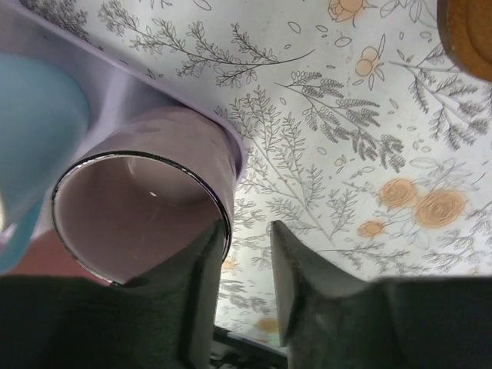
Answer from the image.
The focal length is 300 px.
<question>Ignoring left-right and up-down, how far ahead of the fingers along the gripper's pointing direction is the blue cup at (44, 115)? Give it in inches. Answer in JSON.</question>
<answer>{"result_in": 1.8}</answer>
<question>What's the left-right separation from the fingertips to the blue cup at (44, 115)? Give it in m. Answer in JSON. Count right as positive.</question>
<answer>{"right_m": -0.105}</answer>
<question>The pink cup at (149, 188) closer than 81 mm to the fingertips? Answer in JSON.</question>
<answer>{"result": false}</answer>
